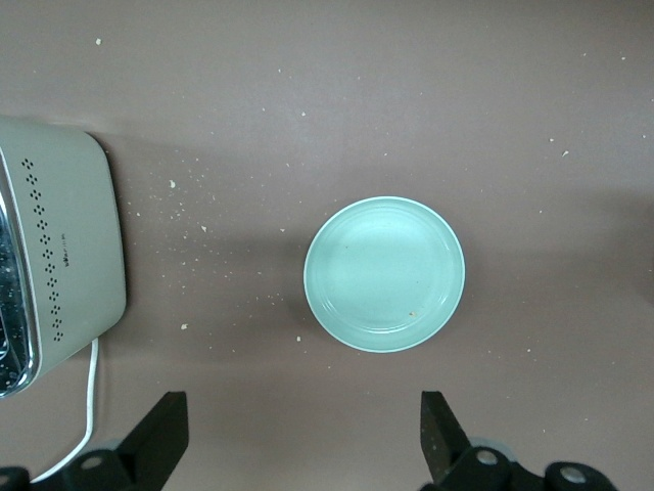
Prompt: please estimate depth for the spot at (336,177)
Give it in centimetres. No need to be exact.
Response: 48 centimetres

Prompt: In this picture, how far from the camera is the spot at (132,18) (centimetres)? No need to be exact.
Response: 45 centimetres

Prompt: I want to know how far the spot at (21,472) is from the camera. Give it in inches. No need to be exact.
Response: 4 inches

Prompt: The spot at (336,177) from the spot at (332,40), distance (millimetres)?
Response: 156 millimetres

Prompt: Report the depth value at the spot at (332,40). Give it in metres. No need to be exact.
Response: 0.45 metres

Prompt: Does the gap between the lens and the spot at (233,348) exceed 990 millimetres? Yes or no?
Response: no

